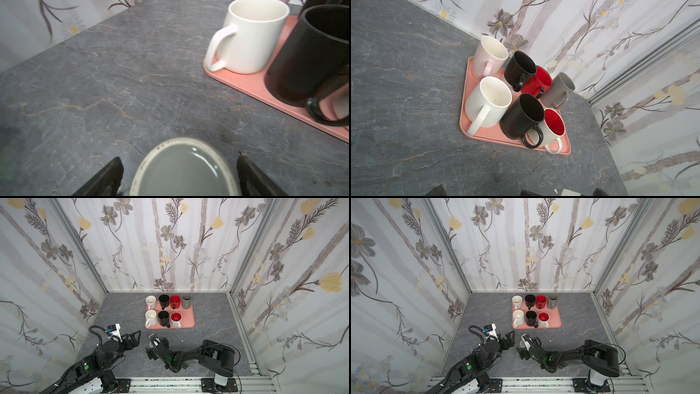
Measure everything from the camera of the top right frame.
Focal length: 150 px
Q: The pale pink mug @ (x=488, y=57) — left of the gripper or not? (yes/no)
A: Yes
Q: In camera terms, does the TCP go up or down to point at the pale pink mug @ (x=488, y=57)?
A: Should be up.
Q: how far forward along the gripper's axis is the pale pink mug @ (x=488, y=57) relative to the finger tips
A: 32.6 cm in the pointing direction.
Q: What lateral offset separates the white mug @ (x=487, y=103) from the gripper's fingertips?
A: 6.0 cm to the left, approximately.
